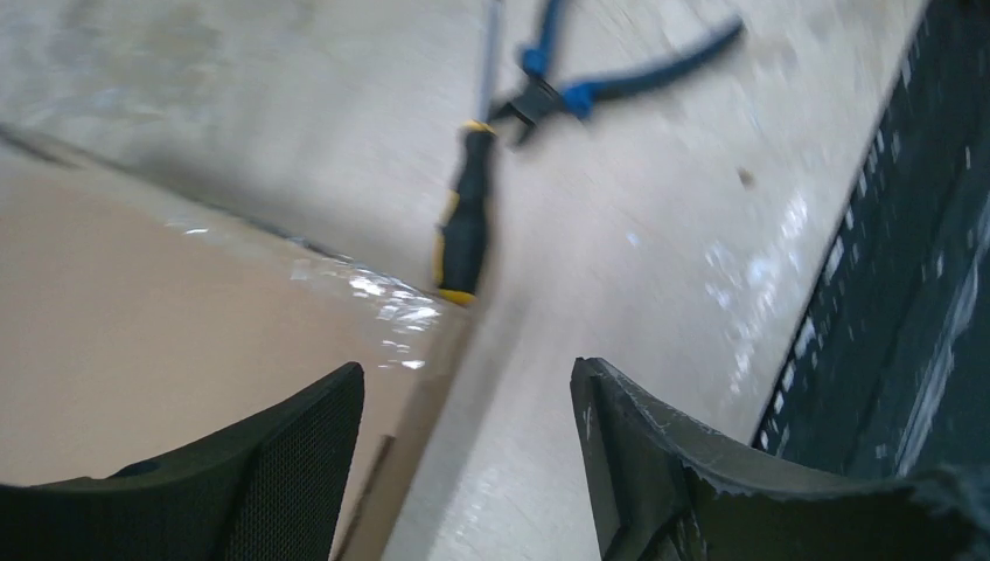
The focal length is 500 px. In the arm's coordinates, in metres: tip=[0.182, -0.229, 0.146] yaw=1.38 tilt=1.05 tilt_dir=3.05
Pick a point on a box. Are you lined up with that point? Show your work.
Box: at (176, 316)
Spot straight below the gripper: (526, 376)
Gap right in the picture ≈ -0.162 m
Gap up in the picture ≈ 0.027 m
Picture right, in the arm's axes = (cos(yaw), sin(yaw)) = (cos(1.38), sin(1.38)) = (0.190, 0.982)
Picture up, in the arm's axes = (-sin(yaw), cos(yaw)) = (-0.982, 0.190)
Move = gap right × picture right + gap up × picture up = -0.162 × (0.190, 0.982) + 0.027 × (-0.982, 0.190) = (-0.057, -0.154) m
New position = tip + move = (0.182, -0.229) + (-0.057, -0.154) = (0.125, -0.383) m
Distance to move = √((-0.057)² + (-0.154)²) = 0.164 m
Lined up (within 0.02 m)? 0.164 ≥ 0.02, so no
